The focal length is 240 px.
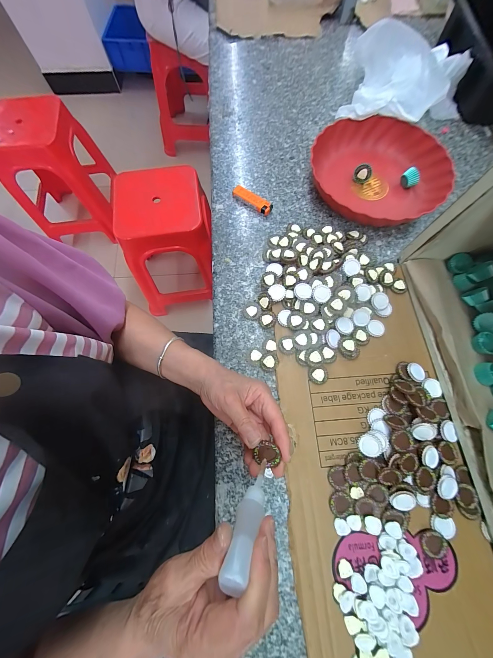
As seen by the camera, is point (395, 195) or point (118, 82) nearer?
point (395, 195)

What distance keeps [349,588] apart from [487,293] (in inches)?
16.65

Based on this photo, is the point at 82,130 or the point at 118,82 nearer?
the point at 82,130

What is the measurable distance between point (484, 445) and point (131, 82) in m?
2.506

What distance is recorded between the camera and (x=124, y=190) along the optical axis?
0.811 meters

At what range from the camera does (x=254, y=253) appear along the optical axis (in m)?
0.429

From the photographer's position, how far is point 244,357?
14.63 inches

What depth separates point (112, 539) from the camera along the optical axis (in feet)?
1.133

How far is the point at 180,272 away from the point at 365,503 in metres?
1.173

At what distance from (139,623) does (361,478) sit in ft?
0.843

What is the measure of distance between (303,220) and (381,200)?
16.1 centimetres

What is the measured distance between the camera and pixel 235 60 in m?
0.599

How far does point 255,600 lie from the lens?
148 mm

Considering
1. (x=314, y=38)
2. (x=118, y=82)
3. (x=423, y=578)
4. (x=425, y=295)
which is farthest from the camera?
(x=118, y=82)

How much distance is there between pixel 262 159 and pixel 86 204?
103.7cm

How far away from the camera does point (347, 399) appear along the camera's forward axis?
1.132 feet

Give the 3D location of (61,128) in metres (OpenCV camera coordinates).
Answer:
(-0.714, -0.771, 0.943)

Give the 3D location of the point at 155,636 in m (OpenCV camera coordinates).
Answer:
(-0.062, 0.209, 0.166)

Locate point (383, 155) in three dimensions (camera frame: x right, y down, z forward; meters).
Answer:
(0.276, -0.348, 0.493)

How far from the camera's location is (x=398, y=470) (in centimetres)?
29.2

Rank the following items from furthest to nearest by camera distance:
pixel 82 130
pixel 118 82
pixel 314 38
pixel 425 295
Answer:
1. pixel 118 82
2. pixel 82 130
3. pixel 314 38
4. pixel 425 295

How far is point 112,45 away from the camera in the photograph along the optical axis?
1.504 m

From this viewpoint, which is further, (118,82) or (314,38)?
(118,82)
